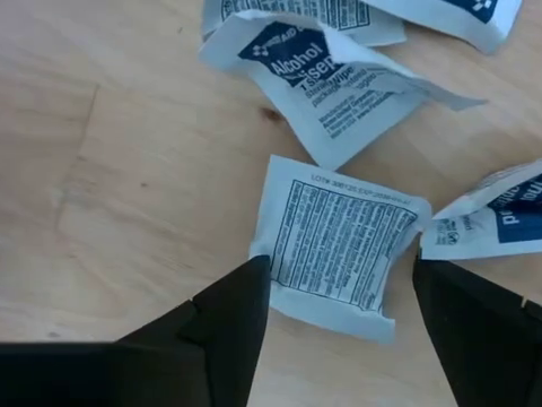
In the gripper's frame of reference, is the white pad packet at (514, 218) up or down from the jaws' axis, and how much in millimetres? Up by 19mm.
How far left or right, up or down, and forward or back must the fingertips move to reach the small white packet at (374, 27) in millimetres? Right by 6mm; up by 65mm; back by 2mm.
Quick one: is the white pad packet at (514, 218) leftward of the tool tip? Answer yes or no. No.
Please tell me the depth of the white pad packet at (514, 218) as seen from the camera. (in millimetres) Approx. 96mm.
